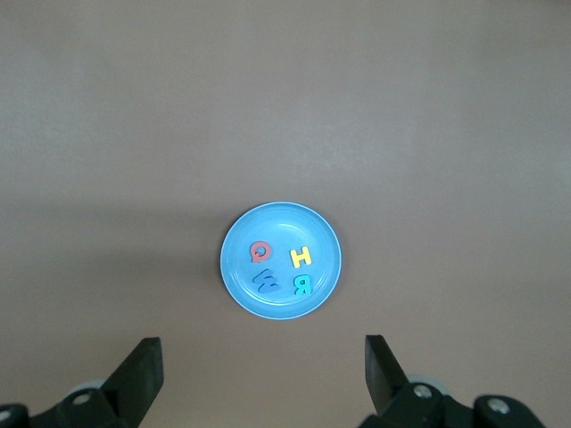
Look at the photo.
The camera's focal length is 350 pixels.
(1) How far are the pincers' tips from the blue plate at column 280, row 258? [centimeters]
Solution: about 41 centimeters
